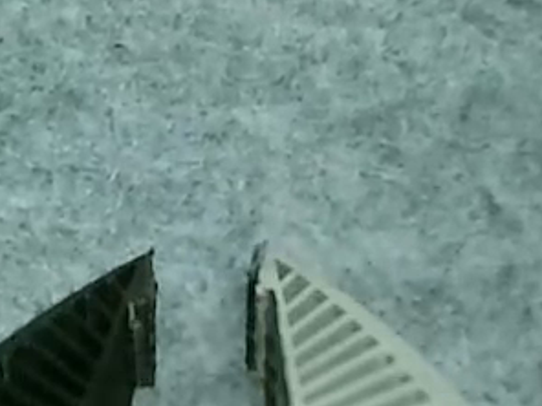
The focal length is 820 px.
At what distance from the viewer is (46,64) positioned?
0.387 ft

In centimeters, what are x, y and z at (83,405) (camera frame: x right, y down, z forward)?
(-2.2, 2.4, 9.9)

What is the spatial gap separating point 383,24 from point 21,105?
0.178 ft

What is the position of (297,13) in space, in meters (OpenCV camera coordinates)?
(0.004, -0.027, 0.119)

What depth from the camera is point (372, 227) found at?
127 mm

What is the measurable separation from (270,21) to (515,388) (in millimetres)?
68

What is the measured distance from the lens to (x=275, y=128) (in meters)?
0.123

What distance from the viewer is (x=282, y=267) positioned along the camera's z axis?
0.123 metres

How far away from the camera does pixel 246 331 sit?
128 mm

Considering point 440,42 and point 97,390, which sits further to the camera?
point 440,42

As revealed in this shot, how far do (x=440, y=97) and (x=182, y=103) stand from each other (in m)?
0.038

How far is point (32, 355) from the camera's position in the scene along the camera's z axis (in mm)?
101

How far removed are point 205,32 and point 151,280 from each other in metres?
0.037

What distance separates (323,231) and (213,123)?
0.023 m

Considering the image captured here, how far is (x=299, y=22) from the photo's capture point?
0.392ft

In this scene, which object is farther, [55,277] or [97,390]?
[55,277]

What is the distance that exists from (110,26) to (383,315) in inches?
2.37

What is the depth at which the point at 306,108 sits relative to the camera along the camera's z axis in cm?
12.2

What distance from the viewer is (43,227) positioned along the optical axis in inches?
4.87

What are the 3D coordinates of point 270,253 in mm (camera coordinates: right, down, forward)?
(0, 8, 126)
